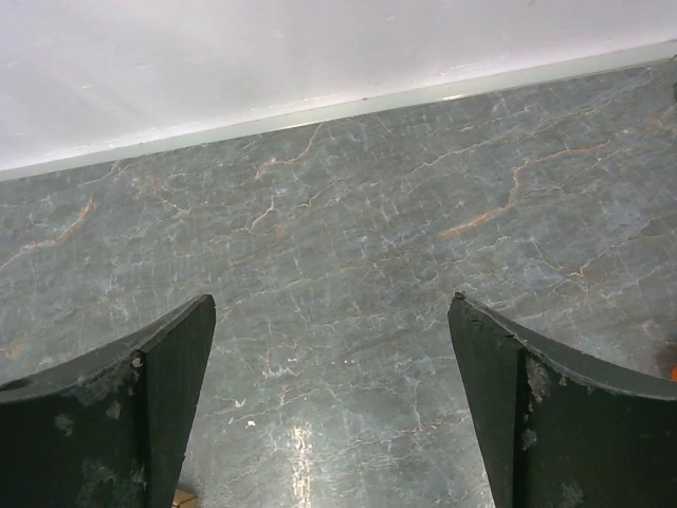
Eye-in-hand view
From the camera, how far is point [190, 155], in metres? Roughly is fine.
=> roughly 0.55 metres
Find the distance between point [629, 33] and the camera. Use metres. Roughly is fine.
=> roughly 0.44 metres
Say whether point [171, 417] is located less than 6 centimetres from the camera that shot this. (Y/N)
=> N
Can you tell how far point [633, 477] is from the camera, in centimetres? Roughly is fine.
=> roughly 6 centimetres
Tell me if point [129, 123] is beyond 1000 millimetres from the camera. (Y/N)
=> N
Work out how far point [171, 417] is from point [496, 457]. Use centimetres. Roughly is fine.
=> roughly 9 centimetres
